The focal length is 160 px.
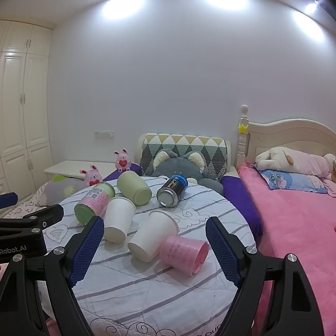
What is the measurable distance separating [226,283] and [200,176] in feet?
2.828

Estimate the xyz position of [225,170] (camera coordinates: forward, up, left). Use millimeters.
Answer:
(1125, -16, -427)

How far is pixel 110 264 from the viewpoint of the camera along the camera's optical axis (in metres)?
0.241

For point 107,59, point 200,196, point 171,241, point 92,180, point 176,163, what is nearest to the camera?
point 171,241

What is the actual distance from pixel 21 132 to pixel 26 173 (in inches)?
20.01

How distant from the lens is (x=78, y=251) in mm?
67

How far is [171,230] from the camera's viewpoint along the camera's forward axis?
11.12 inches

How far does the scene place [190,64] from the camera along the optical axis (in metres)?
1.106

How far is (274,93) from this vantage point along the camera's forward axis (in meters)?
1.033

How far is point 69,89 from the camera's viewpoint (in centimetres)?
137.7

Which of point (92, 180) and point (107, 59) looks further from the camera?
point (107, 59)

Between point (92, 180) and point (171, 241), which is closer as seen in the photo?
point (171, 241)

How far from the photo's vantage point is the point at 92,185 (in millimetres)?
741

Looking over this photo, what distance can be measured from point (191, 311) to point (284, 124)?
4.735 ft

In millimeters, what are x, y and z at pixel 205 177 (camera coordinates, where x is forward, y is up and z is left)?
(1079, -66, -259)

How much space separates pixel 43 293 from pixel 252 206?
841 mm

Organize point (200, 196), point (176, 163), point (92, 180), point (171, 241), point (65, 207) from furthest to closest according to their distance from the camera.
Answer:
point (176, 163), point (92, 180), point (200, 196), point (65, 207), point (171, 241)

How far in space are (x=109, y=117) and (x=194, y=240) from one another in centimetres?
144.9

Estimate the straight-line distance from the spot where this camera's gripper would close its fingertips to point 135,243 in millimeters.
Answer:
149

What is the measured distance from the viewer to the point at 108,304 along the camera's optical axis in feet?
0.522

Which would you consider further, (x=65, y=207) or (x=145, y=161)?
(x=145, y=161)

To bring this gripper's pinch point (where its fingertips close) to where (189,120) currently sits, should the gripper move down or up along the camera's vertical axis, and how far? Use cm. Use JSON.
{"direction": "up", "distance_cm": 43.7}

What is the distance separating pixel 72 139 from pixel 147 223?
1.728 metres

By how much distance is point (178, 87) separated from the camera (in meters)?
1.200

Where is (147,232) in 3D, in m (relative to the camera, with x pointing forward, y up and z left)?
(0.266, -0.113, 0.036)

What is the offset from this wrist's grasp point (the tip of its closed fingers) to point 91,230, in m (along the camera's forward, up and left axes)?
(-0.038, 0.004, 0.039)

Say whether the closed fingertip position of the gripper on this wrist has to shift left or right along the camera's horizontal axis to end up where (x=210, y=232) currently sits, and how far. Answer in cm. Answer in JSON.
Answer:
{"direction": "right", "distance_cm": 4.2}
